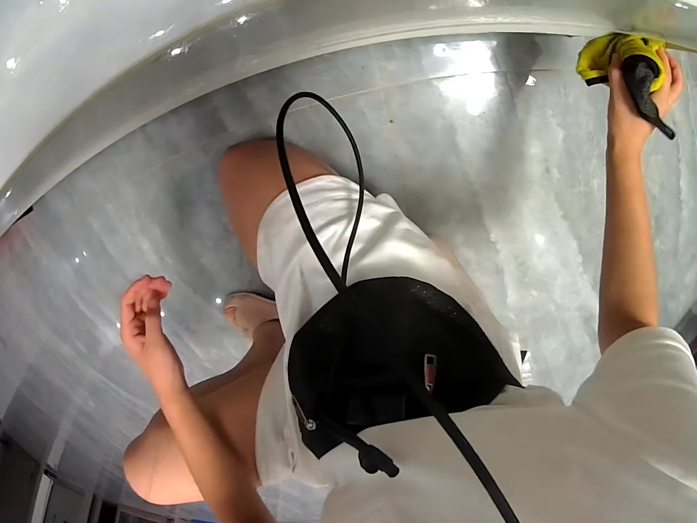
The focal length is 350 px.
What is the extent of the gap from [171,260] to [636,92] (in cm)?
82.2

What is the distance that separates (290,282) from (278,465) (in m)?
0.235

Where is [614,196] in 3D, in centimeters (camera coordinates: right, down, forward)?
(27.5, -7.7, 28.4)

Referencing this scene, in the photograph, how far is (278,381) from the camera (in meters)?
0.435

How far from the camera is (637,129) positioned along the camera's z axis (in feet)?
0.813

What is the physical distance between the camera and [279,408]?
41.3cm

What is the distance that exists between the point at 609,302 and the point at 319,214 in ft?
1.096

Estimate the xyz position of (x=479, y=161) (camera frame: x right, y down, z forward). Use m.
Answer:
(0.214, -0.173, 0.541)

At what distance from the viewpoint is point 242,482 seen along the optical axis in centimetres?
34.3

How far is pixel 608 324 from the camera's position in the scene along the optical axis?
29.1 cm

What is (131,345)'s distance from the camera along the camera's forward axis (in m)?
0.302

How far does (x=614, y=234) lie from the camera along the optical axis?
286 millimetres

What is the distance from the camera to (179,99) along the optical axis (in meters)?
0.375

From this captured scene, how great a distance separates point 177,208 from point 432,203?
49.3 cm

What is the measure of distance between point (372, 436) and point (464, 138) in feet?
1.528

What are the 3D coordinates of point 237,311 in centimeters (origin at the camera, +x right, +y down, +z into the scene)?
(-24.0, 10.1, 71.8)

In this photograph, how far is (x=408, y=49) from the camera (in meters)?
0.459

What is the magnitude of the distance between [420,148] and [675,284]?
796 millimetres
